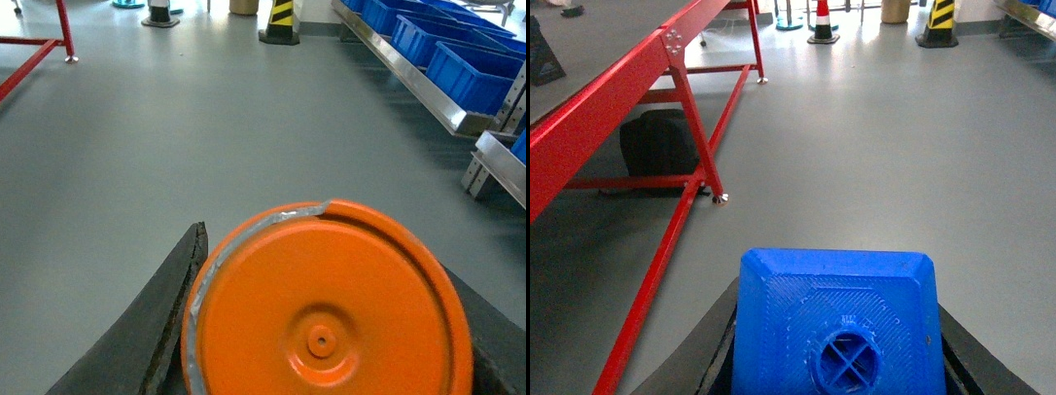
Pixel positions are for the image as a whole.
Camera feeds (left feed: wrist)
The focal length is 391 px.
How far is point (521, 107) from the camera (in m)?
1.454
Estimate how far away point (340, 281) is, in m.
0.064
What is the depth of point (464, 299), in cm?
7.1
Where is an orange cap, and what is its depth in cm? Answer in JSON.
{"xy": [325, 314], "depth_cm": 6.4}
